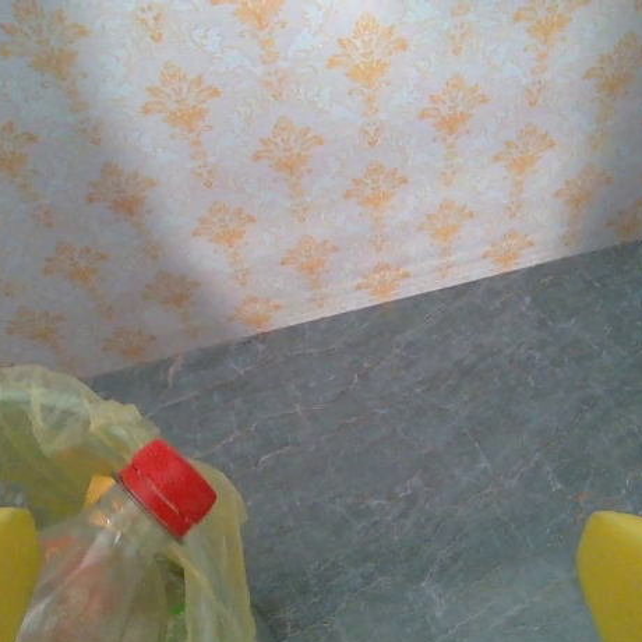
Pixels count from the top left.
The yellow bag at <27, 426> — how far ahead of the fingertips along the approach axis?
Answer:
Approx. 15.0 centimetres
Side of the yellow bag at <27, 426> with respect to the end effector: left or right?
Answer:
Left
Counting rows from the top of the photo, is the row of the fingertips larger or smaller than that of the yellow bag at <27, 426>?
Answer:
Larger
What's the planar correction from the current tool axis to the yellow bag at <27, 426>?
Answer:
Left: 13.8 centimetres and down: 8.7 centimetres
